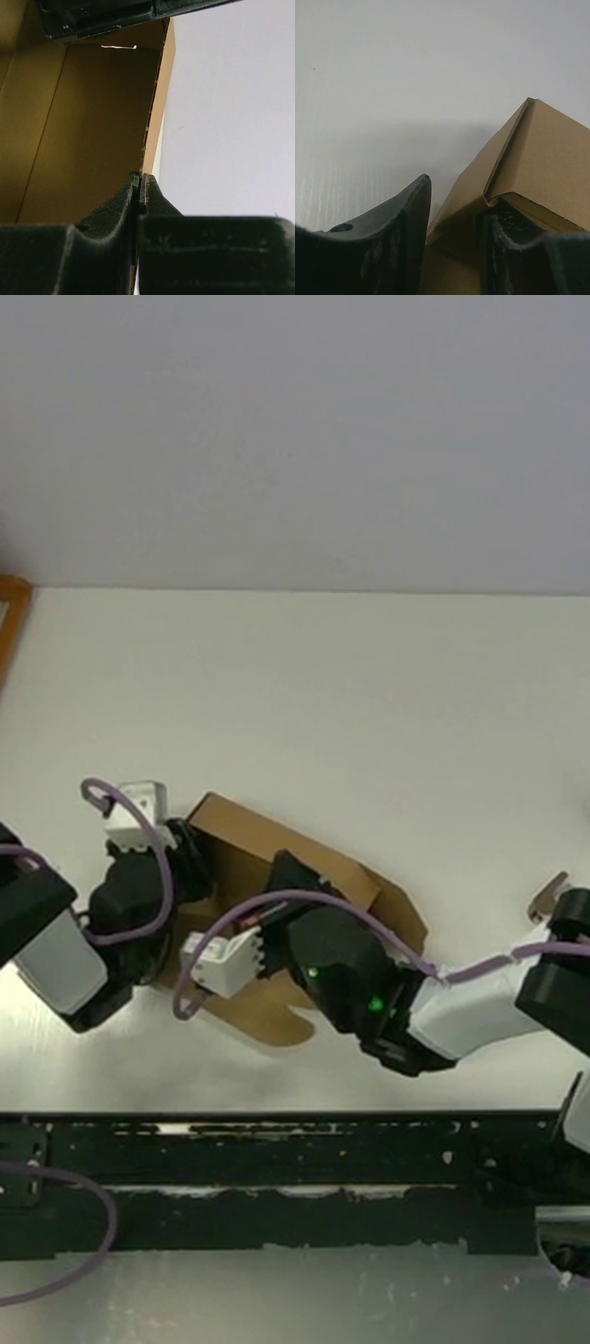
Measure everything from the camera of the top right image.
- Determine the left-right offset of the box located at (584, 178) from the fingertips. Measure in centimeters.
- Right by 5.5 cm.
